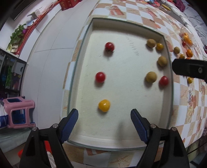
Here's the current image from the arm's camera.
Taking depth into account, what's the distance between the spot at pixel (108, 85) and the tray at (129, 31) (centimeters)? Looks like 16.7cm.
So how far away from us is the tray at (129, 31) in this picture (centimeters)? About 17.5cm.
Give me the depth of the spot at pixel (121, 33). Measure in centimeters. That's 17.3cm.
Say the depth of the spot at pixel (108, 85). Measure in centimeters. 15.8cm, roughly.
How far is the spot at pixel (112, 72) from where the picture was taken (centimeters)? About 16.0cm from the camera.
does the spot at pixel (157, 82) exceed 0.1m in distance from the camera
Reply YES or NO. YES
